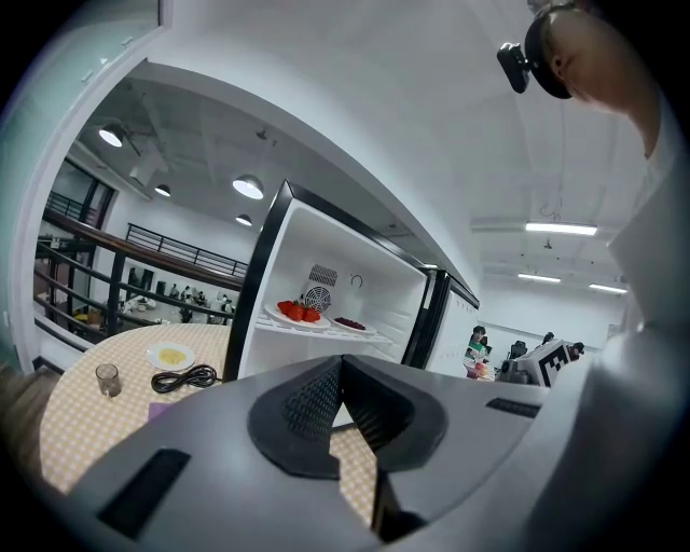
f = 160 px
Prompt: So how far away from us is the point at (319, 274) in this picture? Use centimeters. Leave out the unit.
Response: 44.3

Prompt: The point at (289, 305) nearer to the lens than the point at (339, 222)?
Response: no

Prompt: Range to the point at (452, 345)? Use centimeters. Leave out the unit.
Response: 41.3

